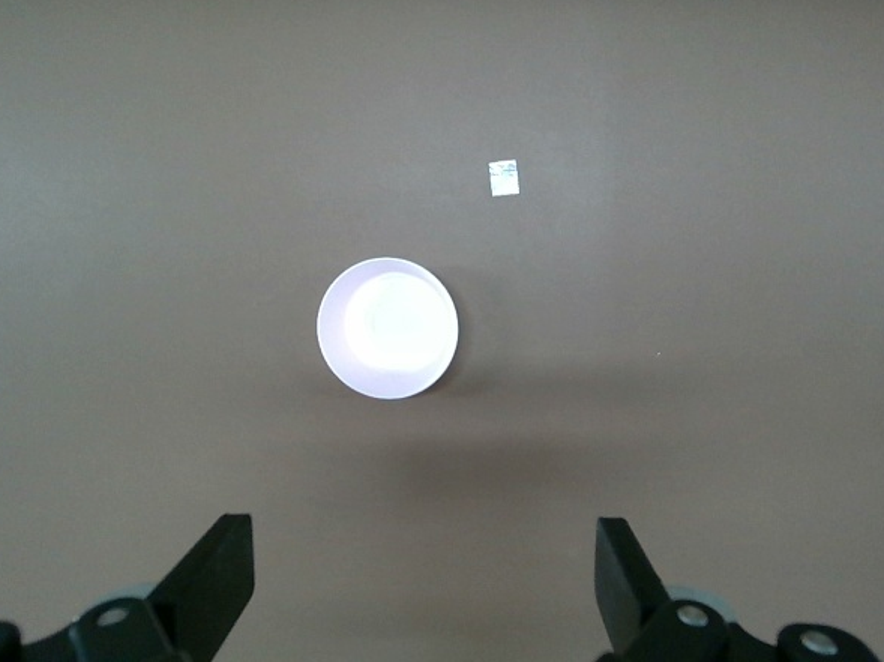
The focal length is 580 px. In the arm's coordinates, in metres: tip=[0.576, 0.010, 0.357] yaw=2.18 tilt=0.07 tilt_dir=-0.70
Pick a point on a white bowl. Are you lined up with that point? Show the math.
White bowl: pixel (387, 324)
Going straight down, the gripper lands at: (479, 333)
Gap right in the picture ≈ -0.084 m
Gap up in the picture ≈ 0.009 m
Picture right, in the arm's axes = (cos(yaw), sin(yaw)) = (cos(2.18), sin(2.18)) = (-0.572, 0.820)
Picture up, in the arm's axes = (-sin(yaw), cos(yaw)) = (-0.820, -0.572)
Move = gap right · picture right + gap up · picture up = -0.084 · (-0.572, 0.820) + 0.009 · (-0.820, -0.572) = (0.041, -0.074) m
Target = tip + move = (0.576, 0.010) + (0.041, -0.074) = (0.617, -0.064) m
Length of the move = √(0.041² + (-0.074)²) = 0.085 m
Lined up (within 0.02 m)? 0.085 ≥ 0.02, so no
